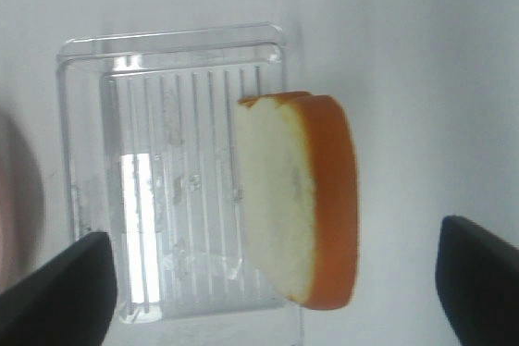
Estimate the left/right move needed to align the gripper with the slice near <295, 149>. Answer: I'd say 1.3 centimeters right.
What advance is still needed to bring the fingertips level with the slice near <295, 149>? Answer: 7.6 centimeters forward.
